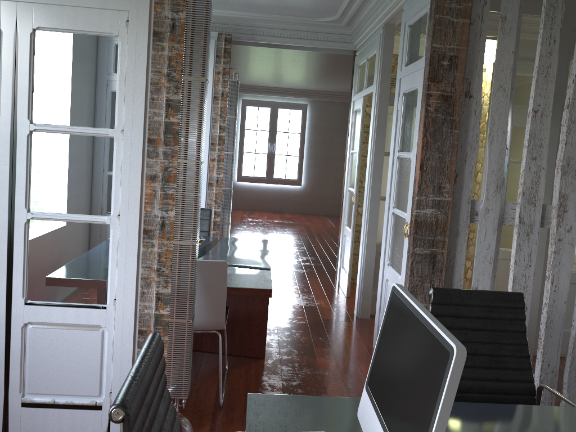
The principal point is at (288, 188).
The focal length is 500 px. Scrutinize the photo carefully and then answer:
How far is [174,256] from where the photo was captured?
2.44 meters

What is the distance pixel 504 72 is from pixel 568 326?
2.79 meters

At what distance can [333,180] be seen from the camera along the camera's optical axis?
12260 mm

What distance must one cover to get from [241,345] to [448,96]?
2.39 metres

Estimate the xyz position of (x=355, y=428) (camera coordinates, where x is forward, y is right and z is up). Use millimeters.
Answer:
(1548, 211, -746)

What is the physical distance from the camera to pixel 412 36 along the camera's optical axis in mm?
3670

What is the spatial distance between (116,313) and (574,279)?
363cm

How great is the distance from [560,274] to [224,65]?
401 centimetres

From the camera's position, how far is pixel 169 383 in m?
2.50

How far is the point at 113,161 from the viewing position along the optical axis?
2.45 meters

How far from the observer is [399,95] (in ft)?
12.7

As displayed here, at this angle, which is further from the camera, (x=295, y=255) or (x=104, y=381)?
(x=295, y=255)

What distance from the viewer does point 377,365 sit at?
1.41 m

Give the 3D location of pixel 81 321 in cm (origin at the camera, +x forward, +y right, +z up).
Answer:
(249, -103, -67)

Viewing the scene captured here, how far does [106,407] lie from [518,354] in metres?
2.00

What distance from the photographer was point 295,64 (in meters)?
8.49

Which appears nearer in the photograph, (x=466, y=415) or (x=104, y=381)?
(x=466, y=415)

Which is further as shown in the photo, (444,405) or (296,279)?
(296,279)

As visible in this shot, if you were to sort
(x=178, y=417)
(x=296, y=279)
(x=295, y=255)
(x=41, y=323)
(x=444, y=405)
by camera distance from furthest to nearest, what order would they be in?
(x=295, y=255) > (x=296, y=279) > (x=41, y=323) > (x=178, y=417) > (x=444, y=405)

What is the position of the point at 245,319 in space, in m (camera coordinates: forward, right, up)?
(3.72, -0.32, -0.98)

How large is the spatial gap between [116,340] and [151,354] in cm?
132

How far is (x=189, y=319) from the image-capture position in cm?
248

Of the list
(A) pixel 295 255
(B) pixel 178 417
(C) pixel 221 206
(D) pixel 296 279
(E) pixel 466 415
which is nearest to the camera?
(E) pixel 466 415
